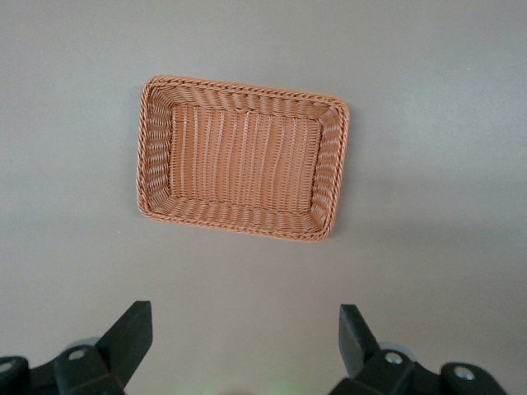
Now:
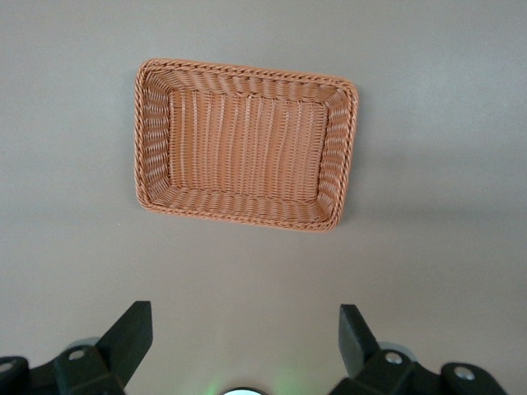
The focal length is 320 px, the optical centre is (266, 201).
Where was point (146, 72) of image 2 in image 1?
[151, 87]
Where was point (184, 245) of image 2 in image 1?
[181, 253]
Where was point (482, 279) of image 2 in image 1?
[470, 291]
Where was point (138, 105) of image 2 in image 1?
[143, 118]
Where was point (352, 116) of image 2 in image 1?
[343, 132]
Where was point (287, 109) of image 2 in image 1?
[283, 125]
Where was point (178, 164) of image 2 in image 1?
[178, 174]
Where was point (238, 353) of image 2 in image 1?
[231, 362]
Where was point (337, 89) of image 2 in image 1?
[329, 107]
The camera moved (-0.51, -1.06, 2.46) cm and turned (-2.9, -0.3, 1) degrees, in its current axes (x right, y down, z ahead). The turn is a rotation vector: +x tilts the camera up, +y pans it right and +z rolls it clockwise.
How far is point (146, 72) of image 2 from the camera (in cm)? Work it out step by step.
In image 1: (151, 87)
Lens distortion: small
With the camera's turn undone = (151, 87) rotated by (2.9, 0.3, -1) degrees = (149, 71)
Disparity in x = 149 − 146 = 3 px, too small to triangulate
Depth ≈ 48.7 cm
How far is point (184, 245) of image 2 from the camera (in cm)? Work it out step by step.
In image 1: (181, 253)
Lens distortion: small
With the camera's turn undone = (181, 253) rotated by (2.9, 0.3, -1) degrees = (184, 238)
Disparity in y = 238 − 245 = -7 px, too small to triangulate
Depth ≈ 61.3 cm
